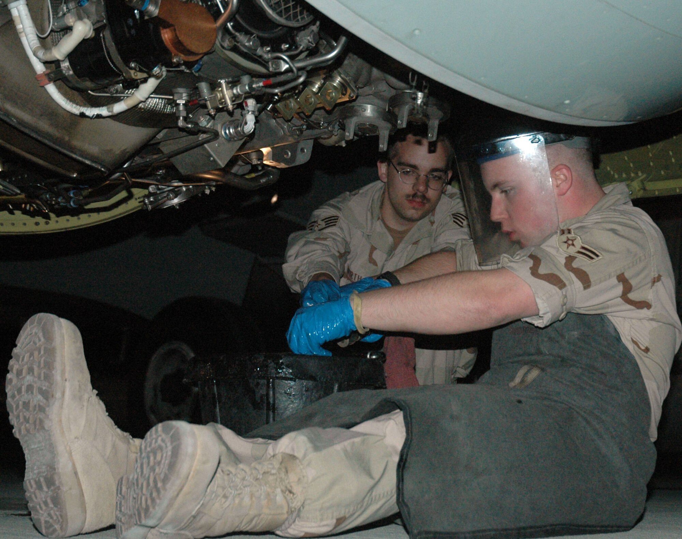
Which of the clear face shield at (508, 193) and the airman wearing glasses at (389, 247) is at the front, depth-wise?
The clear face shield

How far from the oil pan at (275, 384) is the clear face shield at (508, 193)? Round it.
2 ft

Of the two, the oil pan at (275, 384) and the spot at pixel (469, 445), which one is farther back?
The oil pan at (275, 384)

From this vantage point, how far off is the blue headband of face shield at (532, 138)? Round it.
8 ft

